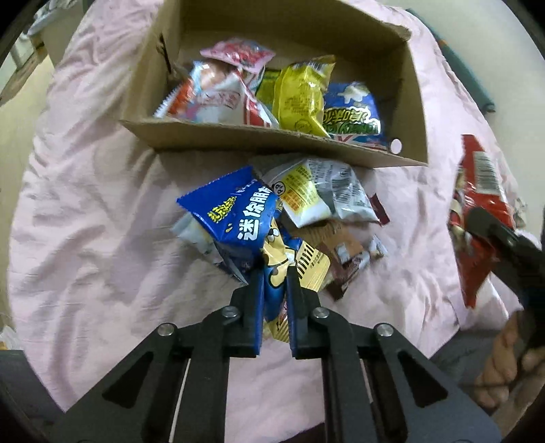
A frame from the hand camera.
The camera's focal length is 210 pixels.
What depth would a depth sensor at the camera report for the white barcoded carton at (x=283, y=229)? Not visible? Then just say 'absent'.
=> absent
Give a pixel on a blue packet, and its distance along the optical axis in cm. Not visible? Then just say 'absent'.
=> (x=238, y=218), 11.9 cm
